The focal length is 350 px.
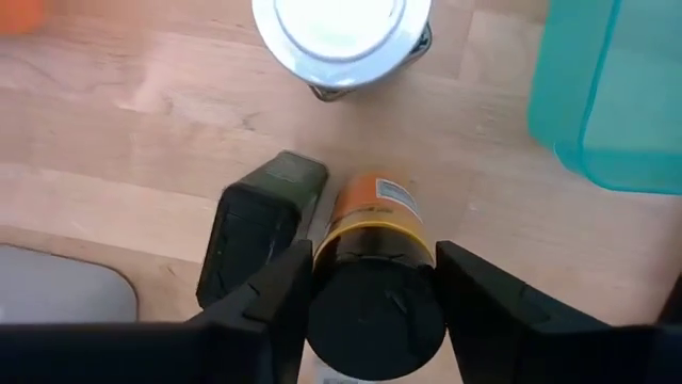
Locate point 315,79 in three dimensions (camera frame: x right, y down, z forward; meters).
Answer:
(-0.007, -0.029, 0.087)

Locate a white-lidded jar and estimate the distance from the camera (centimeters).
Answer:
(341,33), 8.2 centimeters

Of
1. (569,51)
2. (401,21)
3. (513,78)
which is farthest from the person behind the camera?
(513,78)

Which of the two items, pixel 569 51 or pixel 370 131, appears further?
pixel 370 131

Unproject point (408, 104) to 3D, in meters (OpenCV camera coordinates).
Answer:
(0.036, -0.049, 0.189)

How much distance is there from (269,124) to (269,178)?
0.065 m

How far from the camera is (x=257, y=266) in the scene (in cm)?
13.2

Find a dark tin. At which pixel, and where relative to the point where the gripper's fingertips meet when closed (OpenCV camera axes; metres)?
(262, 229), offset (-0.040, -0.005, 0.019)

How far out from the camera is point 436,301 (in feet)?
0.293

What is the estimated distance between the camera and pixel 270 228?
0.127 metres

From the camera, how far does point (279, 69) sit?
190mm

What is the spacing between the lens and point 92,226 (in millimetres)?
230

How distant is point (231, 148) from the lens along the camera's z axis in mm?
205

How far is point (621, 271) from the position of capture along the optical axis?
8.02 inches

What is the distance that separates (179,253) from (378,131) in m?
0.153

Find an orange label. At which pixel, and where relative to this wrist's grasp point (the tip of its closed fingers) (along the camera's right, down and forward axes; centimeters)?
(374, 219), offset (0.0, -1.0, 0.0)

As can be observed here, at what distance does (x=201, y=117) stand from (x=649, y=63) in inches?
9.47

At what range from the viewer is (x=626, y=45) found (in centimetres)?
17.2

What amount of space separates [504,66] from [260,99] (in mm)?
133

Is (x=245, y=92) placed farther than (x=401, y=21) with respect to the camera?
Yes
